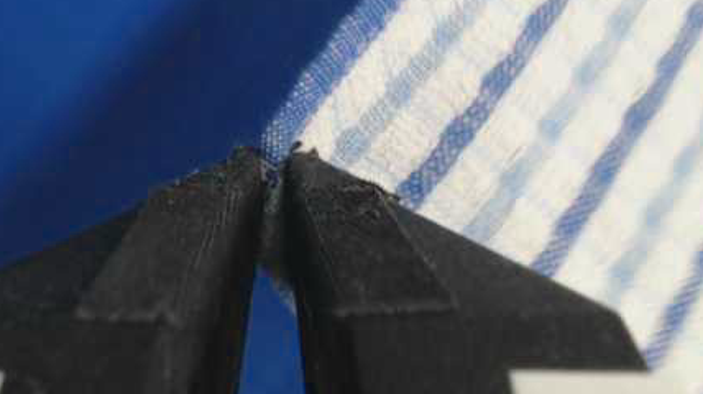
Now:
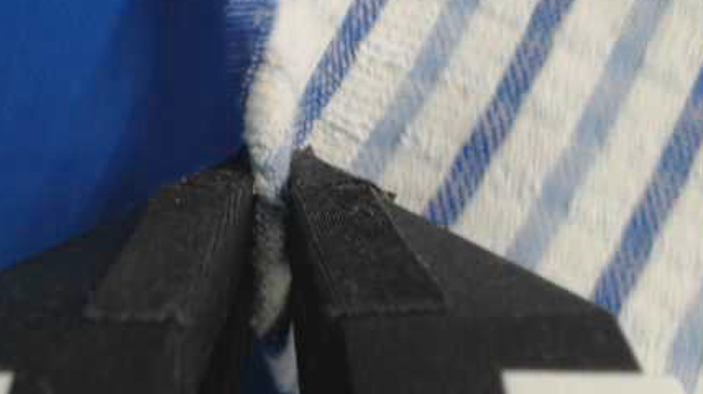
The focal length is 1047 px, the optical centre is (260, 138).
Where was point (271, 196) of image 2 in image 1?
moved
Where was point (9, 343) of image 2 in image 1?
on the gripper
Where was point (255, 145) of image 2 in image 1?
moved
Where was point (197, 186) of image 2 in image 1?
on the gripper
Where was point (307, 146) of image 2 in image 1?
moved
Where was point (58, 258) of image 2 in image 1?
on the gripper
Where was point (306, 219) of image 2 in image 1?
on the gripper
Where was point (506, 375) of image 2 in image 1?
on the gripper
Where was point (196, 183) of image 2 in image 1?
on the gripper
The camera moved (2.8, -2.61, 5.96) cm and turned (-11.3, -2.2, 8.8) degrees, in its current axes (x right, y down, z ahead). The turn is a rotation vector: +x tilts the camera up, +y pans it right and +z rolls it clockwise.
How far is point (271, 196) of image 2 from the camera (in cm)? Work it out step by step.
Match in image 1: it moved, so can't triangulate
Depth ≈ 13.1 cm
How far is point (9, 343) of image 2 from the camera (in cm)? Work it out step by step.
Match in image 1: it moves with the camera, so can't triangulate
Depth ≈ 8.3 cm
